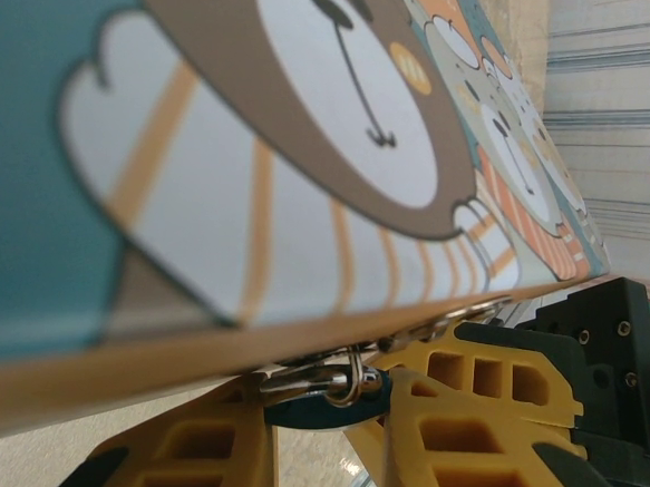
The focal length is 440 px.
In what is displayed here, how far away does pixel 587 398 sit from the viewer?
0.413ft

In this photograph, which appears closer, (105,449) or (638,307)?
(105,449)

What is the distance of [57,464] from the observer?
142 mm

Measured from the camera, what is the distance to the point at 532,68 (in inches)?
18.26

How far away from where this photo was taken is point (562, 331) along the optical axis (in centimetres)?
15.9

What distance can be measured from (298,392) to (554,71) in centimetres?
62.3

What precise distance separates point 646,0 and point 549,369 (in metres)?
0.56

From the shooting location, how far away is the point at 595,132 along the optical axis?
55.5 cm

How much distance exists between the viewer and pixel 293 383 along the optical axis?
7.6 cm

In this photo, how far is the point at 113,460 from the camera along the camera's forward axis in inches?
2.40

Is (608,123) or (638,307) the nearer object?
(638,307)

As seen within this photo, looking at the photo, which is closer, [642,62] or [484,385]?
[484,385]

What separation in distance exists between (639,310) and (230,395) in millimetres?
132

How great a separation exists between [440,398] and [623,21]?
0.61 m

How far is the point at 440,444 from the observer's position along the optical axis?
0.07m

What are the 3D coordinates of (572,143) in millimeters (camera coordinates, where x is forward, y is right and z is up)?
(576, 331, 134)

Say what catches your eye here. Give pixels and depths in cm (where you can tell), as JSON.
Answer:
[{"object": "metal hasp", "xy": [448, 319]}, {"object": "padlock", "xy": [320, 415], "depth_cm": 7.3}]

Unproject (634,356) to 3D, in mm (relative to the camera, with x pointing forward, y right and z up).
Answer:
(132, 94, -34)
